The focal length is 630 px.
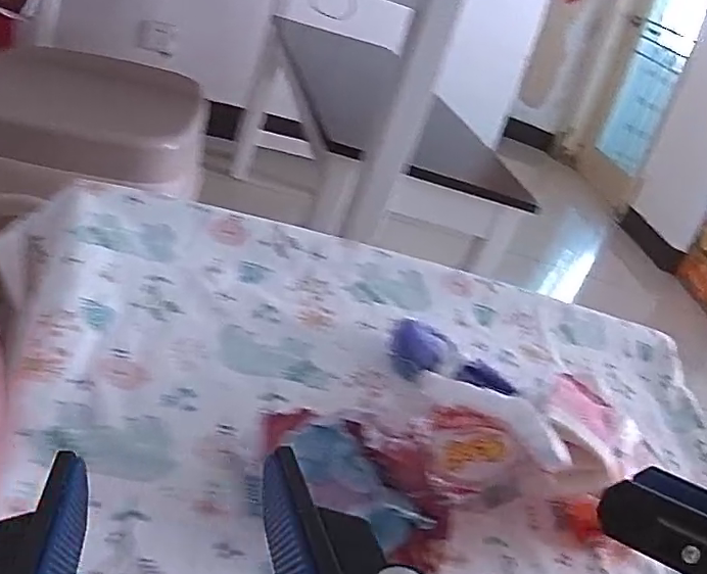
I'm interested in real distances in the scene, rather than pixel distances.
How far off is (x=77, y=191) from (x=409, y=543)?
301 mm

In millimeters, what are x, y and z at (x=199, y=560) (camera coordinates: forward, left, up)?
(220, 55, -105)

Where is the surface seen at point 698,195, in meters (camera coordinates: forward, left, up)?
(2.420, -1.523, 0.389)

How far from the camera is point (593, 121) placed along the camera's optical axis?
332.2cm

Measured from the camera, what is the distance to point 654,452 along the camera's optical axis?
414 mm

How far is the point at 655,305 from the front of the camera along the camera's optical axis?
7.238 ft

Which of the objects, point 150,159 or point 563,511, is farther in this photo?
point 150,159

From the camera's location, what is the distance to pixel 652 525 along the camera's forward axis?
0.17m

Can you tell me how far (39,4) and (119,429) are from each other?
154.5 centimetres

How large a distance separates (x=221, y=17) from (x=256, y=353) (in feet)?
5.32

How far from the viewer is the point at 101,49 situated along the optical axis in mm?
1657

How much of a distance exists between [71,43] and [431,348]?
1690 millimetres

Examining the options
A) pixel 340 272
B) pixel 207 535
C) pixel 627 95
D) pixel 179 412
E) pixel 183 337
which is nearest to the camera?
pixel 207 535

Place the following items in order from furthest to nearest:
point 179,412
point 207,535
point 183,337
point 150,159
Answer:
1. point 150,159
2. point 183,337
3. point 179,412
4. point 207,535

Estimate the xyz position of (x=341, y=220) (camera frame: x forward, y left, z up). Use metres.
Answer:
(0.773, 0.013, 0.081)

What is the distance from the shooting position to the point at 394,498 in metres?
0.24

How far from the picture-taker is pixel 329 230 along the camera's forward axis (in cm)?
80.6

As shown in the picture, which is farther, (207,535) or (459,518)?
(459,518)

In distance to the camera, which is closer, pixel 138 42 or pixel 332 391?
pixel 332 391

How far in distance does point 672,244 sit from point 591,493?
2.63 meters

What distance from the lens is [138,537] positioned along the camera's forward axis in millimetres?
216

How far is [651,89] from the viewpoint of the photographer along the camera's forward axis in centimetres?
298.3

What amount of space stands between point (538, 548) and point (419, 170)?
57.4 cm
